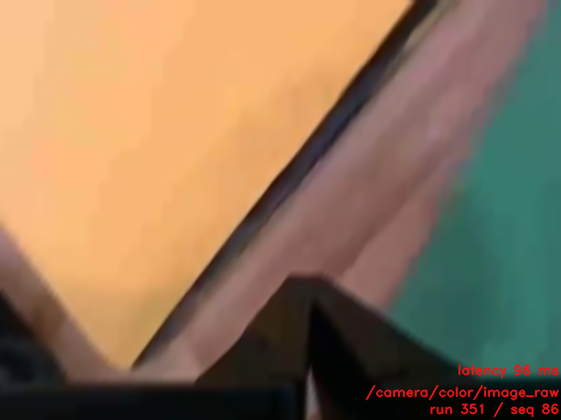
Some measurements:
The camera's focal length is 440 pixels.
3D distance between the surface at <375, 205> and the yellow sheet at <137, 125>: 9cm.
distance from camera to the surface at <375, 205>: 13cm.
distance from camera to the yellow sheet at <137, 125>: 15cm.
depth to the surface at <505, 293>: 12cm.
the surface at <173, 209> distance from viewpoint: 15cm.
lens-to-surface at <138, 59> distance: 15cm.
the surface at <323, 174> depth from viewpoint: 13cm.
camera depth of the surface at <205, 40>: 14cm.
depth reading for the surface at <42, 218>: 17cm.
